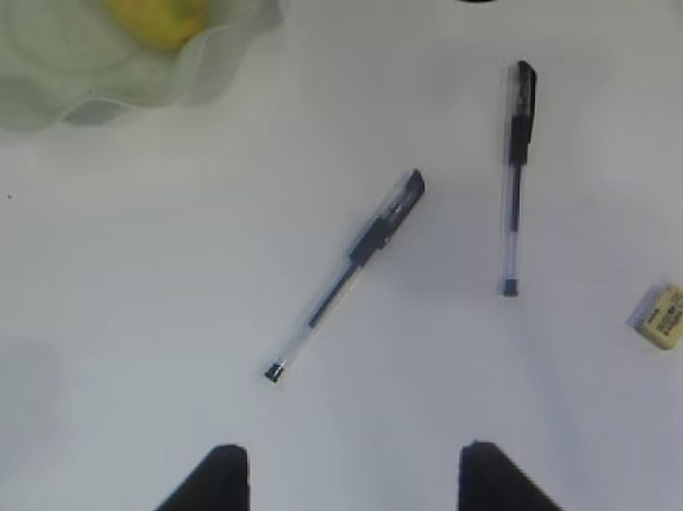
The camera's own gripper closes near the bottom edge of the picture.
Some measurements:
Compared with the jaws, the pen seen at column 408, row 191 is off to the right.
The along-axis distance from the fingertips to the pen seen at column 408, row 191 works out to 30 cm.
